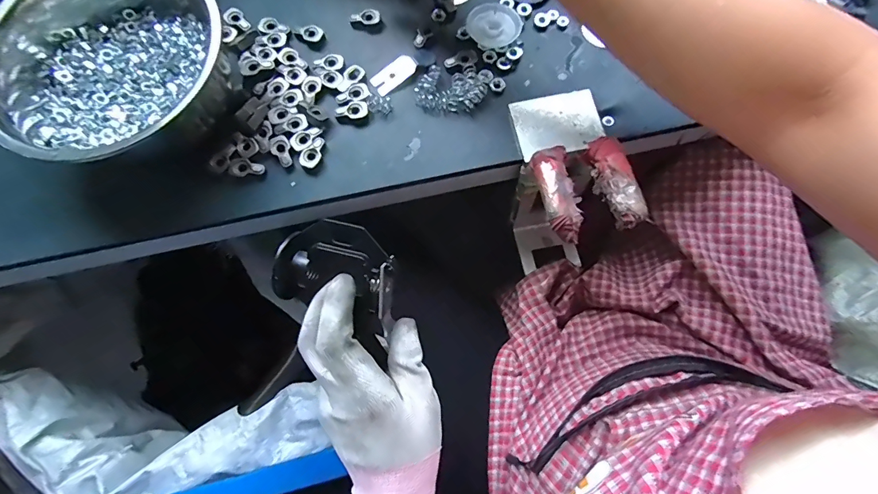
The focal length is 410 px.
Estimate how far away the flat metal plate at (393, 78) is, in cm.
37.5
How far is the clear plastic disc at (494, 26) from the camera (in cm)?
38.1
